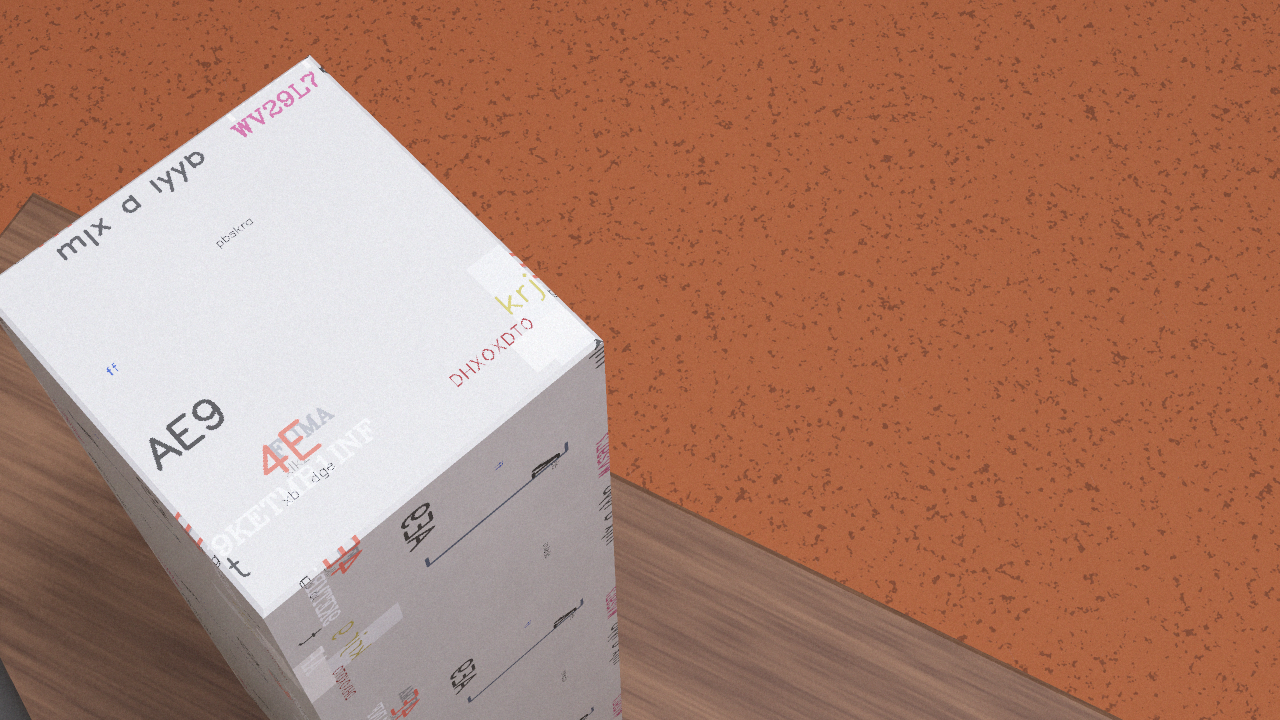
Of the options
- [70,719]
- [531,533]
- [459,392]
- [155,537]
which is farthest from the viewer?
[70,719]

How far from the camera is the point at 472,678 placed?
0.348m

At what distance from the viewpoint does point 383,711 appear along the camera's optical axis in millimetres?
324

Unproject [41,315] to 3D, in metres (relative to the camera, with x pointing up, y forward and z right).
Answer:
(0.007, 0.279, -0.089)

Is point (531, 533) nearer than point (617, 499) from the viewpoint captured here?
Yes

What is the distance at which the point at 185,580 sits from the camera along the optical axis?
35.4 cm

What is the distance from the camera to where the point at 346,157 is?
0.956ft

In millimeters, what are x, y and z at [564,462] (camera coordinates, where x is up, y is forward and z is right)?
(-17, 302, -12)

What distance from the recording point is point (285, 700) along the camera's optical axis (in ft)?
1.153

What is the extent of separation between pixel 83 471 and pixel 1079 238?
3.854 ft

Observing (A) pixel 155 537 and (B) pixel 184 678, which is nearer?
(A) pixel 155 537

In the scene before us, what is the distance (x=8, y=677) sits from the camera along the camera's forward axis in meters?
0.370

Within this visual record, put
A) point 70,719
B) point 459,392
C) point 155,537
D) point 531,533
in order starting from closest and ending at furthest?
point 459,392 → point 531,533 → point 155,537 → point 70,719

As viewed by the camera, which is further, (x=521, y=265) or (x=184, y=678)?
(x=184, y=678)

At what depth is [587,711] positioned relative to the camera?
42.9 cm

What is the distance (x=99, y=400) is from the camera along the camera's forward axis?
0.895ft

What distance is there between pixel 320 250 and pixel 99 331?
35 millimetres

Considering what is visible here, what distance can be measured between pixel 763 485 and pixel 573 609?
109.4cm

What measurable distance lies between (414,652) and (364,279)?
0.227ft

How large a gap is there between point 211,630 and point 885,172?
123.1 cm

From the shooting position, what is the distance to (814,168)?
1580mm

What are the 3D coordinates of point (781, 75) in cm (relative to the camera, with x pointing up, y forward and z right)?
(24.7, 162.2, 12.3)

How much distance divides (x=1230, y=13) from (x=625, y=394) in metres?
0.648
